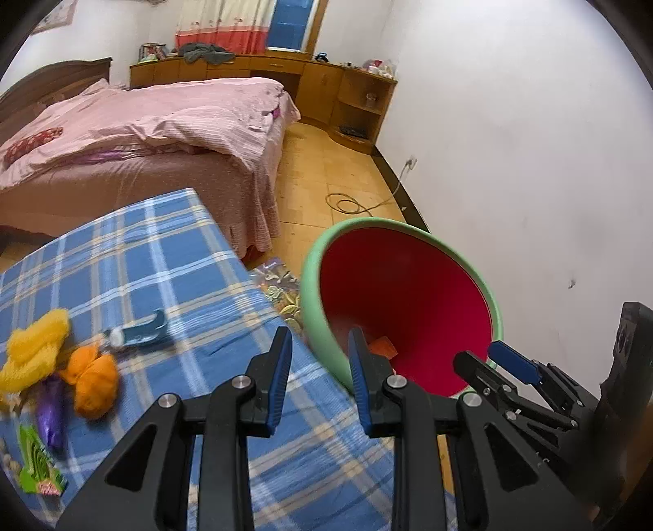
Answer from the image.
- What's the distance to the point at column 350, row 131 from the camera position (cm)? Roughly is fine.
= 228
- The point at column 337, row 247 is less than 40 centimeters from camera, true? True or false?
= True.
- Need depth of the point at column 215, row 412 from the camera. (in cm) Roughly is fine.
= 6
